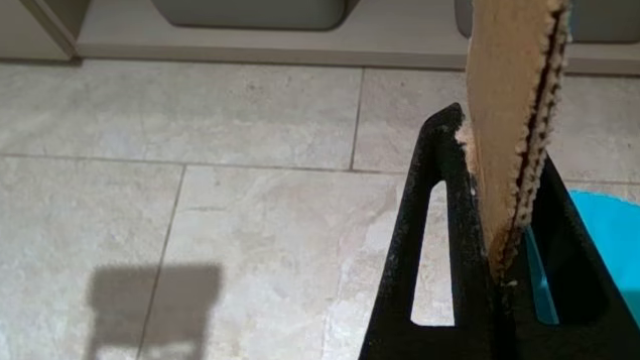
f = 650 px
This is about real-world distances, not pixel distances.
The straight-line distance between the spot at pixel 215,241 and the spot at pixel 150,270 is 3 inches.
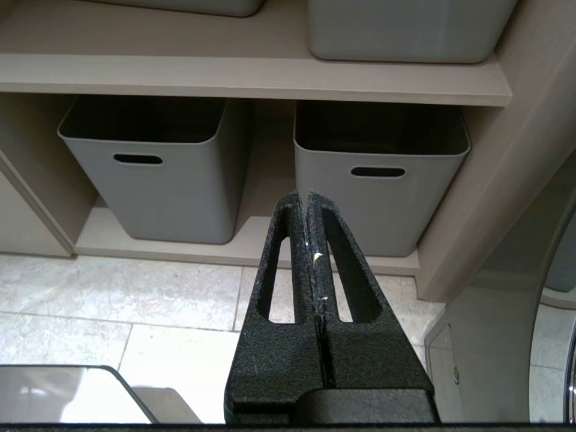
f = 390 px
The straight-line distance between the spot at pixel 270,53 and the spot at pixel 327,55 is 3 inches.
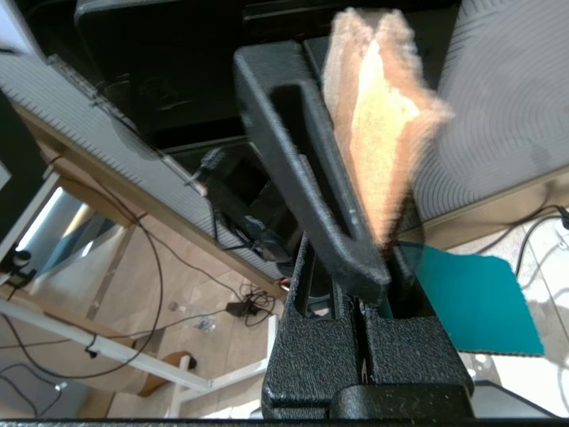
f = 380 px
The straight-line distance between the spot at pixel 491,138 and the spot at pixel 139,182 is 30 inches.
